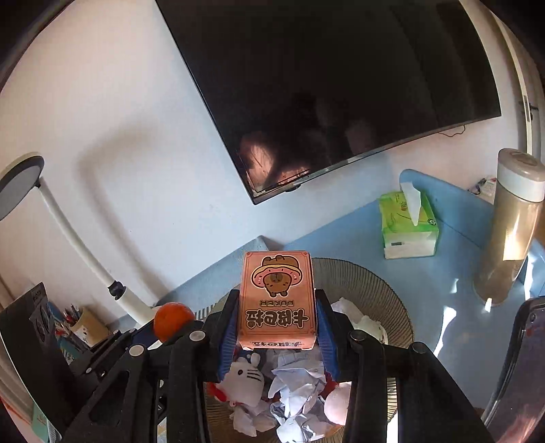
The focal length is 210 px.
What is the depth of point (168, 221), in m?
0.383
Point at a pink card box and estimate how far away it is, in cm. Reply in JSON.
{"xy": [277, 300], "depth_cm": 10.8}
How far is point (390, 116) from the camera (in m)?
0.268
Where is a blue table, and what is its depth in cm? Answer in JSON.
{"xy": [442, 307], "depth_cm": 21.4}
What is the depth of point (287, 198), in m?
0.421
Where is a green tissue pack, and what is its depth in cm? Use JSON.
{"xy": [407, 225], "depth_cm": 28.2}
